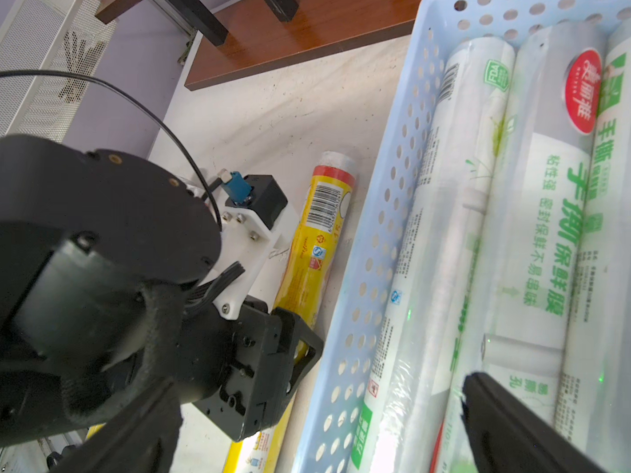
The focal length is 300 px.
1. Compute the depth of point (431,282) in camera coordinates. Report lengths in m. Just the number.
0.192
2. Compute the depth of point (617,256) in camera coordinates. Report lengths in m. Just the number.
0.147
3. Compute the depth of point (321,152) in camera coordinates. Report lengths in m. Just the number.
0.333
4. Compute the depth of point (317,314) in camera coordinates. Report lengths in m. Just the number.
0.265
5. Compute the depth of point (200,9) in camera coordinates. Report lengths in m. Just the number.
0.458
6. Compute the depth of point (571,140) in camera coordinates. Report lengths in m. Just the number.
0.167
7. Can you tell how far point (525,106) is from the camera (m)? Just the number.
0.185
